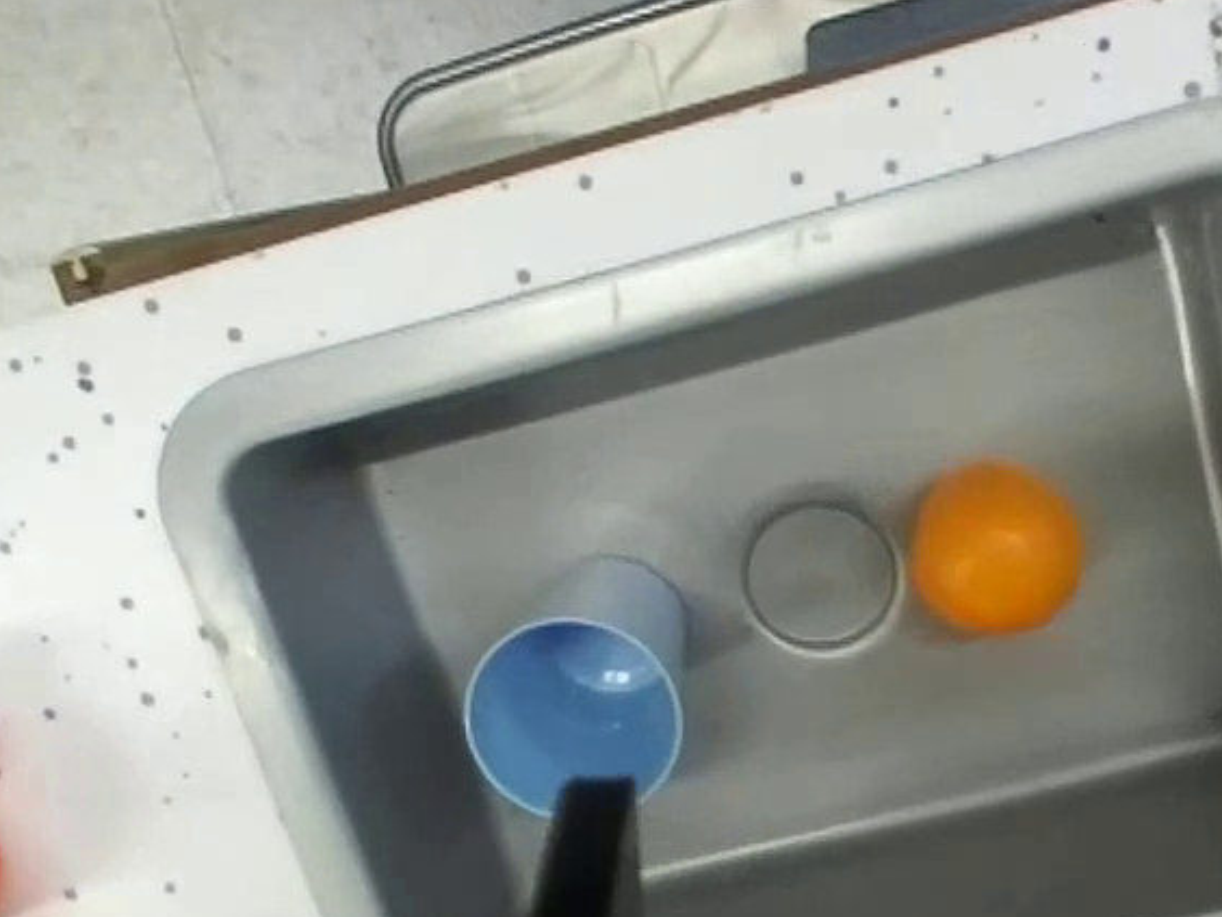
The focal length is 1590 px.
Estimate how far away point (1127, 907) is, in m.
0.371
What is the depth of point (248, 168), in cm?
86.1
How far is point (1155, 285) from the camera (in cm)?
37.9
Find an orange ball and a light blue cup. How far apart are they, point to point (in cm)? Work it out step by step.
Orange ball: pixel (995, 525), depth ~ 36.2 cm
Light blue cup: pixel (573, 703), depth ~ 36.6 cm
Difference in the image plane ~ 10.5 cm
Depth difference = 36.6 - 36.2 = 0.4 cm
Straight-line distance = sqrt(difference in the image plane**2 + depth difference**2) = sqrt(10.5**2 + 0.4**2) = 10.5 cm
